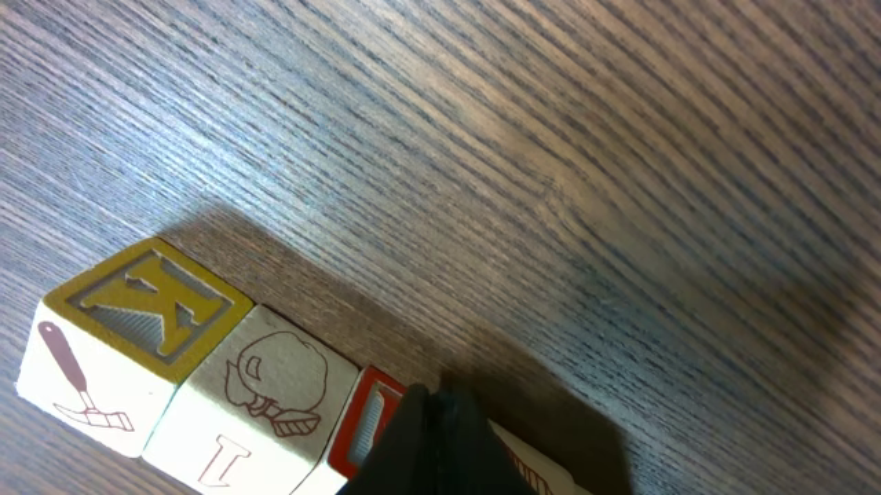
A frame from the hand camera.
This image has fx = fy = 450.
0.056 metres wide hole, the whitish drawn-on cube at [132, 322] pass or not
A. Yes
B. No
A
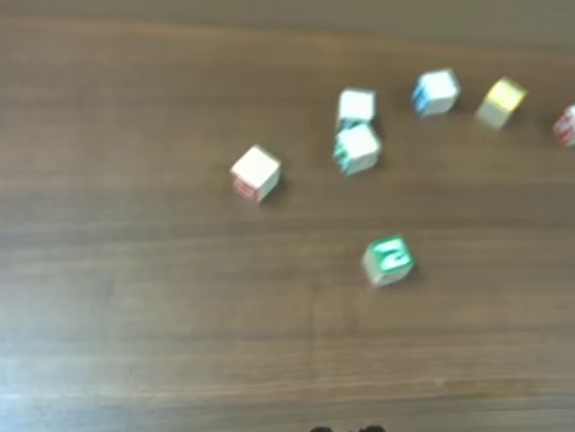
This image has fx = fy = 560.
0.031 metres wide hole, the green-faced cube at [387, 261] pass or not
A. No
B. Yes
A
